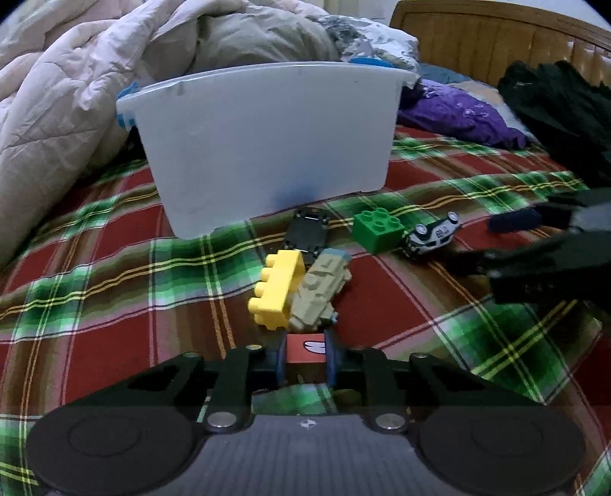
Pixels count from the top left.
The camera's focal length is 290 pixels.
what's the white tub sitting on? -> the plaid bedspread
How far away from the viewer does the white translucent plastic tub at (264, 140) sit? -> 207 millimeters.
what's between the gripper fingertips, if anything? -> a small red block with a white mark
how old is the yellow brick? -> Can't tell its age from a photo.
